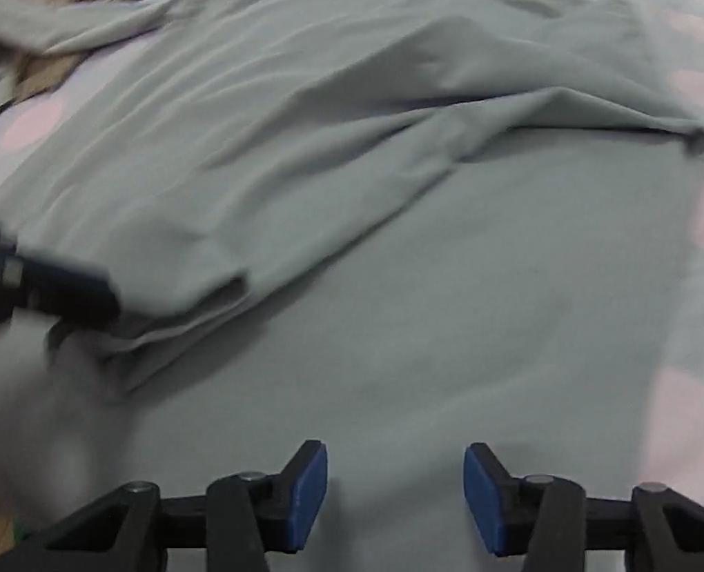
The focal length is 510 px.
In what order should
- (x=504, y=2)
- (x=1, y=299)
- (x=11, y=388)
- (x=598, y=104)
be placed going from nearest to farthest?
(x=1, y=299)
(x=11, y=388)
(x=598, y=104)
(x=504, y=2)

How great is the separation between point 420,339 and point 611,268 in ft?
0.314

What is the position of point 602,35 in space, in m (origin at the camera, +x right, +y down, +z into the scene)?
(0.176, -0.187, 0.314)

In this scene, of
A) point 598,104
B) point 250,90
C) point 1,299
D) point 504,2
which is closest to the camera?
point 1,299

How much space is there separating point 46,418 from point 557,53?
1.096ft

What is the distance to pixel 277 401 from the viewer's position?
19.9 cm

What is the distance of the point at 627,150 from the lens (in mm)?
265

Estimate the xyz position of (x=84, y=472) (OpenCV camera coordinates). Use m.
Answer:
(-0.117, 0.076, 0.191)

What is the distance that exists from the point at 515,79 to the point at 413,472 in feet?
0.696

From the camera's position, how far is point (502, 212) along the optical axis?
24.3 centimetres

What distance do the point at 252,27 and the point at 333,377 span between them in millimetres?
329

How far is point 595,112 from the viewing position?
25.7 cm

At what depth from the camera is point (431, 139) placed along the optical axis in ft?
0.894

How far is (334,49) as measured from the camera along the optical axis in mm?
355

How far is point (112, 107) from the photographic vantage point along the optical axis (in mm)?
346

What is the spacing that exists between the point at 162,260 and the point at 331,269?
0.079 m

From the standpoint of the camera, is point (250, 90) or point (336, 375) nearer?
point (336, 375)

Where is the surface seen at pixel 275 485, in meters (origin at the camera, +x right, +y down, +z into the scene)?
(-0.017, 0.041, 0.102)

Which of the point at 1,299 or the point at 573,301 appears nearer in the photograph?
the point at 1,299

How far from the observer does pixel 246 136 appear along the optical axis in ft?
0.954

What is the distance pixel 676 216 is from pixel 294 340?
20.3 centimetres

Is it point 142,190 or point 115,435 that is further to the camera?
point 142,190

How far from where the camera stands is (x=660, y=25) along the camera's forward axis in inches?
14.80
